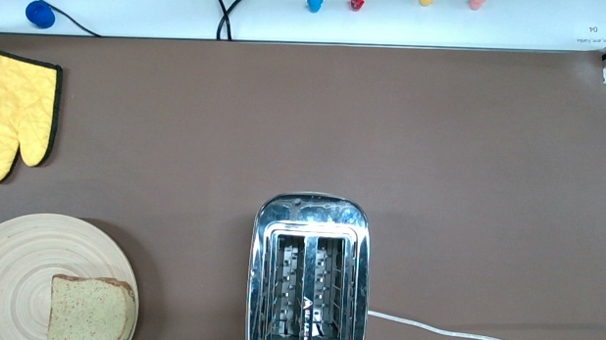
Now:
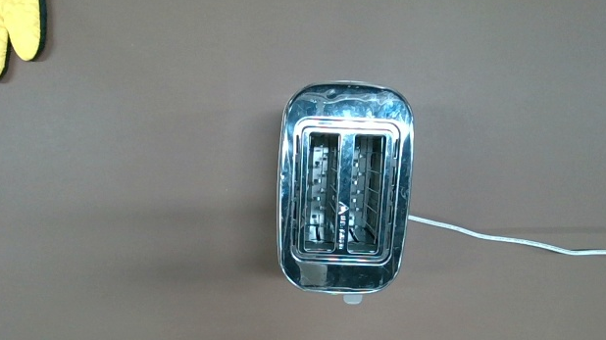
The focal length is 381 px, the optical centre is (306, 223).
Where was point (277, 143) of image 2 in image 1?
[249, 243]
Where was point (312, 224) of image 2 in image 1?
[282, 320]
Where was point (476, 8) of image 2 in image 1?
[420, 136]
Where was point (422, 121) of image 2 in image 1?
[381, 226]
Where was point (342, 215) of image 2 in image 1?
[307, 309]
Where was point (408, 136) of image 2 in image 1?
[364, 239]
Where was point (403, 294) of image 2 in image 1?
out of view
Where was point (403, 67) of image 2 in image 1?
[363, 180]
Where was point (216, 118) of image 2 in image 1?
[196, 219]
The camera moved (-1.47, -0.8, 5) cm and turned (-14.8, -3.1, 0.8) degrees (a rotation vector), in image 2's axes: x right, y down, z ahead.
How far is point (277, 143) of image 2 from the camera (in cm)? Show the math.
Match in image 1: (249, 243)
Lens distortion: small
With the camera's turn undone = (249, 243) rotated by (14.8, 3.1, -0.8) degrees = (269, 144)
Disparity in x = 269 - 277 = -8 px, too small to triangulate
Depth by eye: about 61.1 cm
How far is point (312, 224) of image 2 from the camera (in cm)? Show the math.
Match in image 1: (282, 320)
Lens distortion: small
With the camera's turn undone = (282, 320) rotated by (14.8, 3.1, -0.8) degrees = (304, 220)
Disparity in x = 304 - 312 = -8 px, too small to triangulate
Depth by eye: about 53.4 cm
